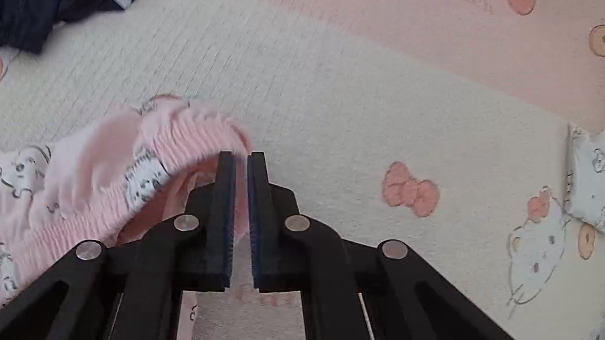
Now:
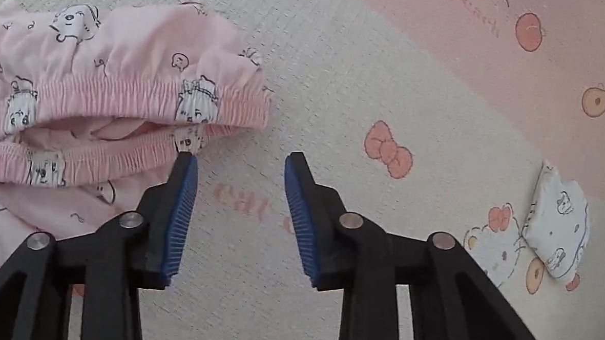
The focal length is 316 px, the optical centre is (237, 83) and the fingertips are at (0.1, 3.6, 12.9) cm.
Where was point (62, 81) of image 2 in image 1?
[24, 240]
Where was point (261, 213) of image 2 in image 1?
[290, 302]
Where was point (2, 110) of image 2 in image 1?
out of view
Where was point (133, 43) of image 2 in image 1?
[76, 176]
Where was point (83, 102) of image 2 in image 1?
[48, 254]
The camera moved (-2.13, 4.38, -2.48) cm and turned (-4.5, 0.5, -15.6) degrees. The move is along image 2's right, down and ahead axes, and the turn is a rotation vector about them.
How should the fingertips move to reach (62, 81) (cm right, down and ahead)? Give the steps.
In image 1: (24, 240)
Lens distortion: too large to triangulate
Estimated depth: about 14.4 cm
Right of the camera: about -9.0 cm
Down from the camera: about -0.1 cm
Offset = (right, down, depth) - fingertips = (-9.0, -0.1, 14.4) - (0.1, 3.6, 12.9) = (-9.1, -3.7, 1.5) cm
Would closing now pinch that exact spot? no
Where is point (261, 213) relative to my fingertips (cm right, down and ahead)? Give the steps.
In image 1: (290, 302)
Lens distortion: too large to triangulate
Estimated depth: about 20.7 cm
Right of the camera: about 1.6 cm
Down from the camera: about 9.2 cm
Offset = (right, down, depth) - fingertips = (1.6, 9.2, 20.7) - (0.1, 3.6, 12.9) = (1.5, 5.6, 7.8) cm
Would closing now pinch that exact spot? no
